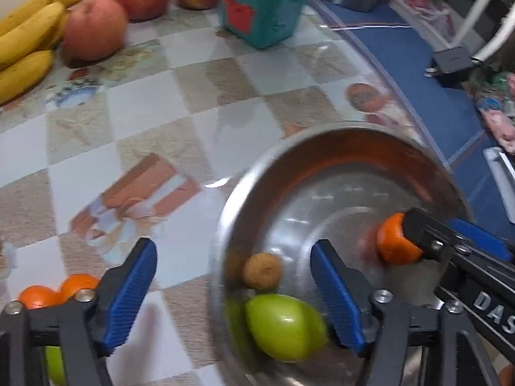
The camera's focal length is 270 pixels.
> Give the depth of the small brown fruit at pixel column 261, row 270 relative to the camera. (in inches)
Around 6.1 inches.
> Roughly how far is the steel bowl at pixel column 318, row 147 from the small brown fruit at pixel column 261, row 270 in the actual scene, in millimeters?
Around 99 millimeters.
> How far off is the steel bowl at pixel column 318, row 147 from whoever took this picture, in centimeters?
Around 19.3 centimeters.
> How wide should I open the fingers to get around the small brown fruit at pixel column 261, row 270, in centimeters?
Around 2.5 centimeters.
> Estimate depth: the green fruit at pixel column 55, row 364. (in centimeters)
Around 10.5 centimeters.
